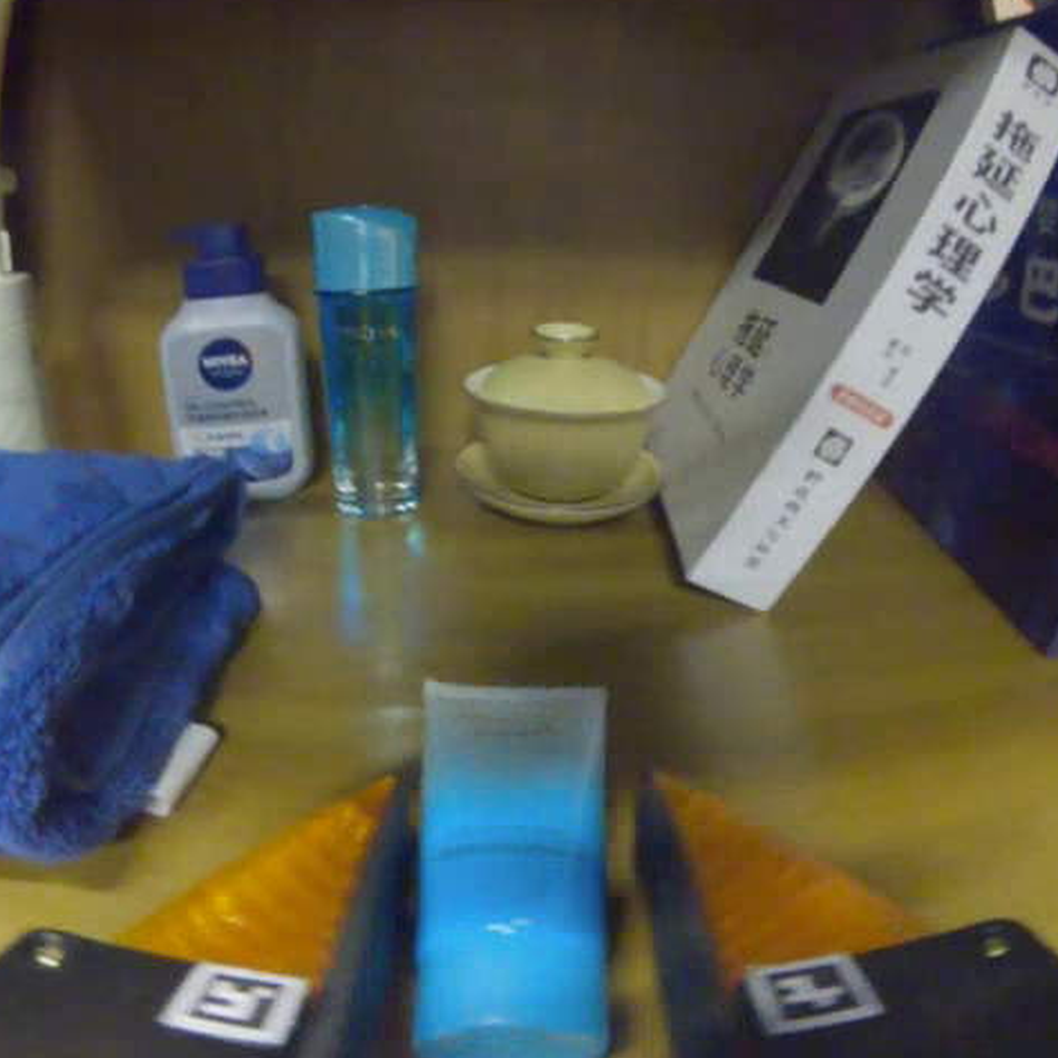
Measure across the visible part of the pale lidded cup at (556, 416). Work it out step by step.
Physical size: about 7.0 cm
Edge pixels: (472, 407), (652, 427)
Apparent size = sqrt((652 - 472)^2 + (427 - 407)^2) = 181 px
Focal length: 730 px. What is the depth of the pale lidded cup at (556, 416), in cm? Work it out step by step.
Depth = focal length * physical size / apparent size = 730 * 7.0 / 181 = 28.2 cm
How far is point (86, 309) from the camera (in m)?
0.326
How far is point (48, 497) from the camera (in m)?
0.170
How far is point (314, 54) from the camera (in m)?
0.280
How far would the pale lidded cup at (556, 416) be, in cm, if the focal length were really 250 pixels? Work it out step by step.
Depth = focal length * physical size / apparent size = 250 * 7.0 / 181 = 9.7 cm
